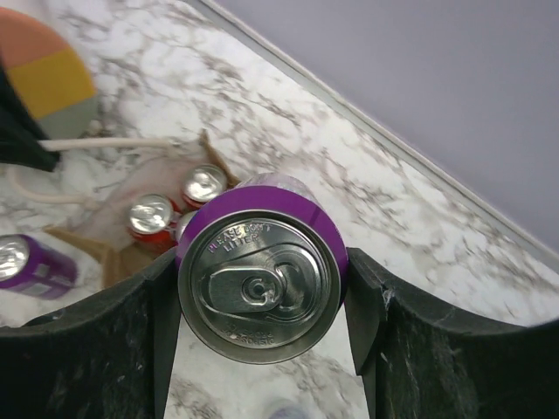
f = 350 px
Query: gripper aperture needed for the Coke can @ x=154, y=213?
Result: Approximately 0.054 m.
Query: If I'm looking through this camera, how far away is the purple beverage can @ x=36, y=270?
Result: I'd say 0.392 m.
